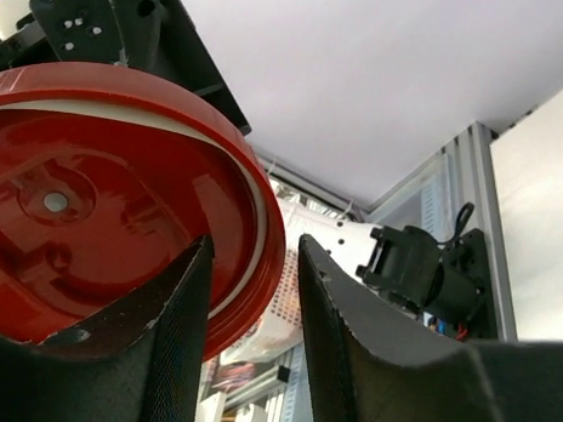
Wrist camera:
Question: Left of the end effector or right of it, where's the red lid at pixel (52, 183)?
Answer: Left

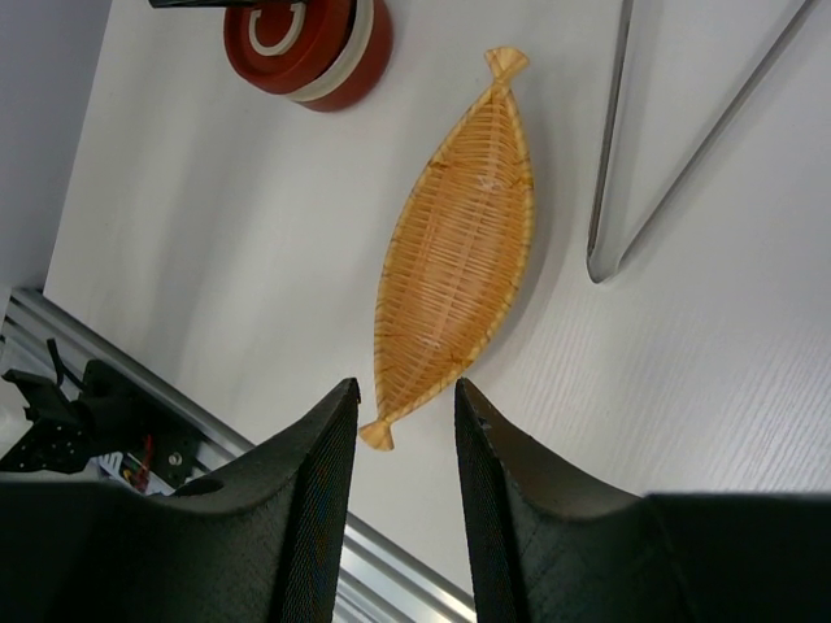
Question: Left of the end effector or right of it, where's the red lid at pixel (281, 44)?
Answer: Left

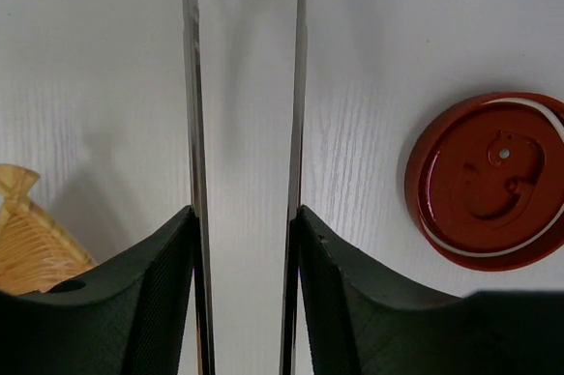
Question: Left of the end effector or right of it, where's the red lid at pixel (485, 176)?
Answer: Right

